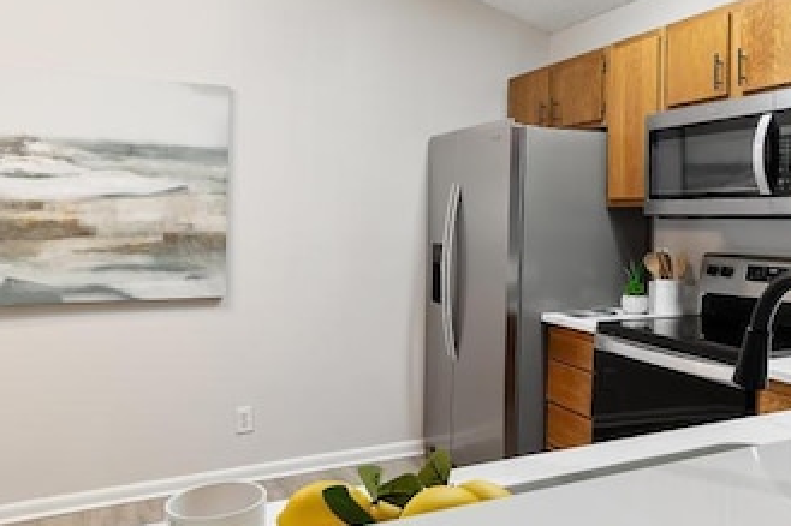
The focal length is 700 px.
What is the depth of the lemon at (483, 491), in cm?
69.5
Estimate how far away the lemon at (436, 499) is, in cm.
62.2
